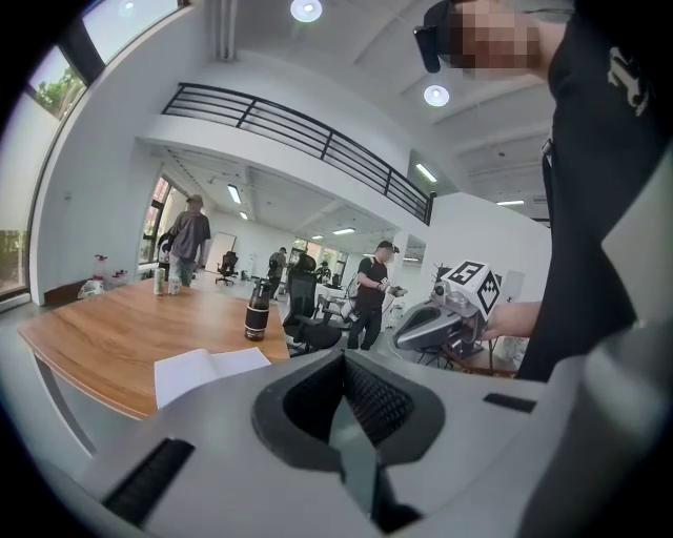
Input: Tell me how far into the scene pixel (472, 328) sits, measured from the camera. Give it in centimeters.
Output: 20.3 cm
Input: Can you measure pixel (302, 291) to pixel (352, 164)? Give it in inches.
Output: 106.2 in
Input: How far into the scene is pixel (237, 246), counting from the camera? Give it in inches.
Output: 218.3 in
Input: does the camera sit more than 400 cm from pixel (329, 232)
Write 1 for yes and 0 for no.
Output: 1
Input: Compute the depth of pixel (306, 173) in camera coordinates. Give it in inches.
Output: 89.5 in
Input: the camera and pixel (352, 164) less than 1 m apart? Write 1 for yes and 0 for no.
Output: 0
